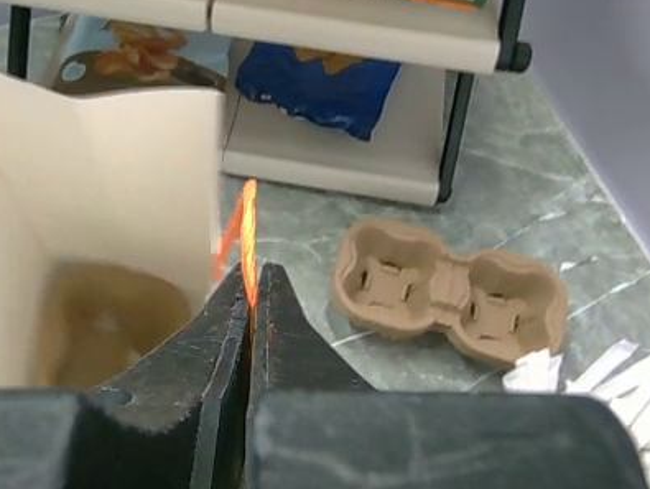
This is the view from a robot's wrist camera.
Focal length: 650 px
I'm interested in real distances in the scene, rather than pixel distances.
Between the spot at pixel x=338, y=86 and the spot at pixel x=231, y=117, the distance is 12.1 centimetres.
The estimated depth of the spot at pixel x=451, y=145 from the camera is 67.4 centimetres.
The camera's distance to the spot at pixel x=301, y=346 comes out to 9.5 centimetres.
